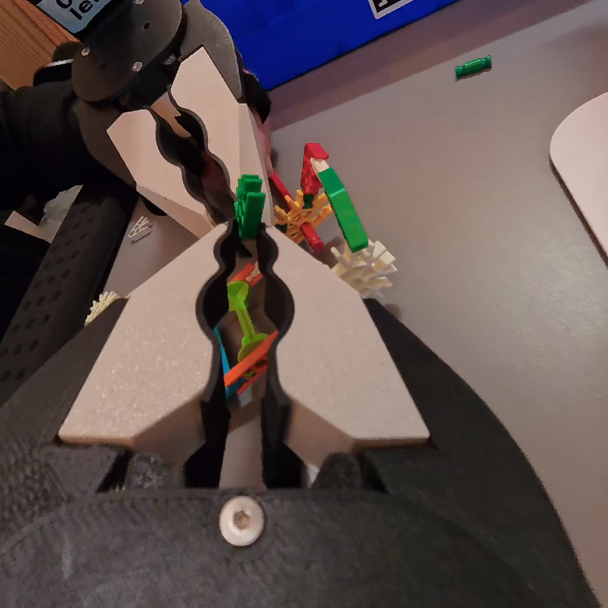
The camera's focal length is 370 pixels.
Question: How far would I have to move to get from the spot at pixel <410, 154> to the spot at pixel <224, 229> in a straight line in millimeters? Leave out the unit.
Answer: 139

Question: If I drew a straight line from the spot at pixel <232, 359> to the orange rod @ <249, 362>, how long would it be in millimeters? Leave out the unit.
Answer: 37

Question: Which lies at a shorter distance from the camera: the spot at pixel <224, 229> or the orange rod @ <249, 362>?
Answer: spot at pixel <224, 229>

Question: Which object, the spot at pixel <232, 359> or the spot at pixel <26, 242>, has more distance to the camera?
Answer: spot at pixel <26, 242>

Question: What's the range from the camera to the spot at pixel <410, 154> in millimeters? Leave out the unit.
Answer: 212

Question: From the camera's point of view, is the spot at pixel <250, 268> or the spot at pixel <601, 426> farther away?
Answer: spot at pixel <250, 268>

Question: Guess how far the spot at pixel <398, 247> is from the lens. Give it in millimeters. Leave out the unit.
Answer: 189

Question: Next, the distance between the spot at pixel <26, 242> and the spot at pixel <250, 268>. Give it in millimeters. Leave out the unit.
Answer: 337

